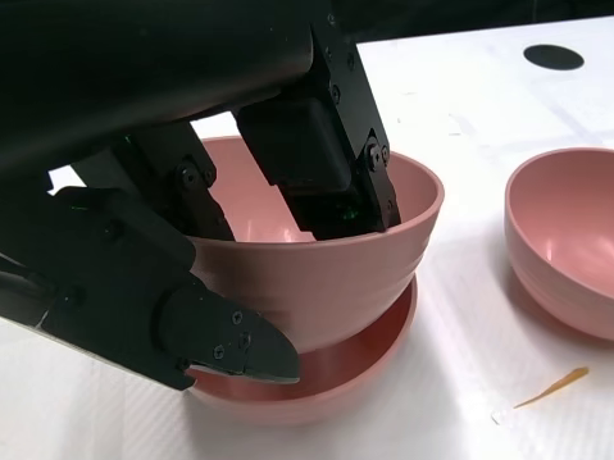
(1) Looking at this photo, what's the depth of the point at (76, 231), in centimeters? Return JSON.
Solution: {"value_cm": 8.2}
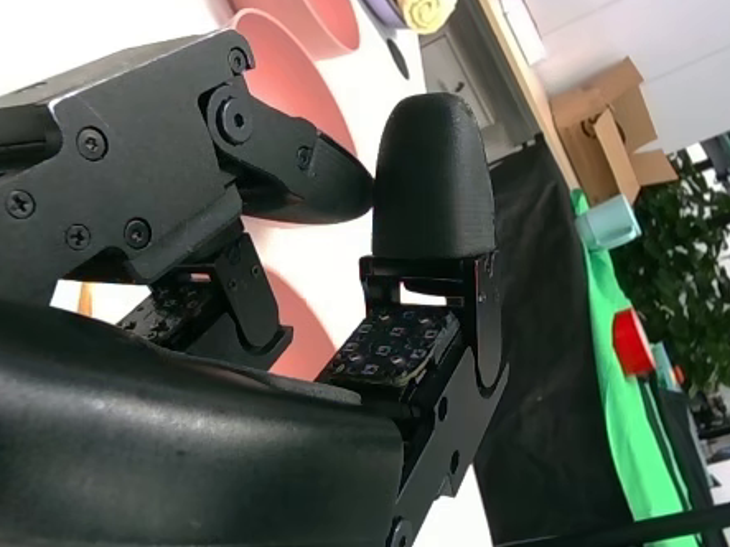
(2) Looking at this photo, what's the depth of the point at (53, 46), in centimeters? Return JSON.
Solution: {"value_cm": 31.9}
